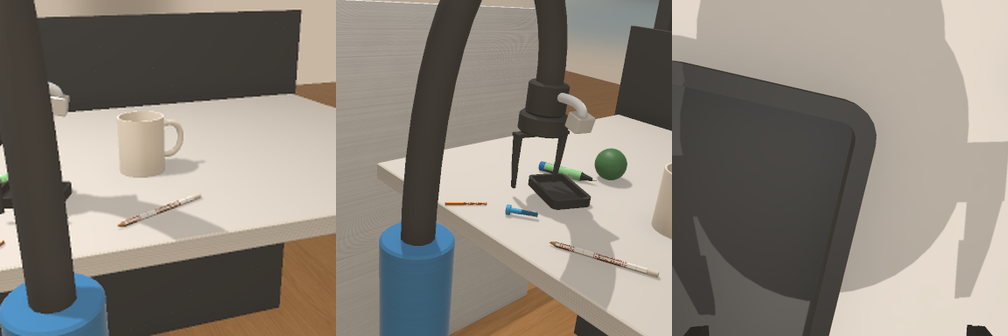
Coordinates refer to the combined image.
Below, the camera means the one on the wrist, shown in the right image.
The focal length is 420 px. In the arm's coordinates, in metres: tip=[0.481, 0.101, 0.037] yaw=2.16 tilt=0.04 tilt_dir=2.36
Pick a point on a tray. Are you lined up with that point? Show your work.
Tray: pixel (732, 202)
Spot straight below the gripper: (836, 310)
Gap right in the image ≈ -0.031 m
Gap up in the image ≈ 0.039 m
Image right, in the arm's axes = (cos(yaw), sin(yaw)) = (cos(2.16), sin(2.16)) = (-0.556, 0.831)
Image up, in the arm's axes = (-sin(yaw), cos(yaw)) = (-0.831, -0.556)
Move = gap right · image right + gap up · image up = -0.031 · (-0.556, 0.831) + 0.039 · (-0.831, -0.556) = (-0.015, -0.047) m
Target = tip + move = (0.481, 0.101) + (-0.015, -0.047) = (0.466, 0.054) m
Length of the move = √((-0.015)² + (-0.047)²) = 0.049 m
Lined up (within 0.02 m)? 0.049 ≥ 0.02, so no
